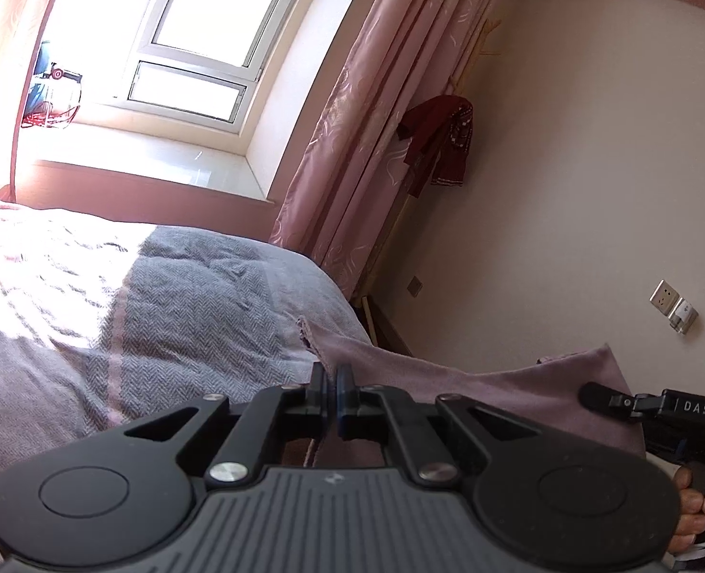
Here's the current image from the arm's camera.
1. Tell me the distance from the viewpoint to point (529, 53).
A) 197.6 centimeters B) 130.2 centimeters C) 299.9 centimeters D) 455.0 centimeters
B
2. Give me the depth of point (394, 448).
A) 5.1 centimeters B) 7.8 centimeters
B
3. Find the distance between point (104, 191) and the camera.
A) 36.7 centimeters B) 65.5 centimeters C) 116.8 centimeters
C
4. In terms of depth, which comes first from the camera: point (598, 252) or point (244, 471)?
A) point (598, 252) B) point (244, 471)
B
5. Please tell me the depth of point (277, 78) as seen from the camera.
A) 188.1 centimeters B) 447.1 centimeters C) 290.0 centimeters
A
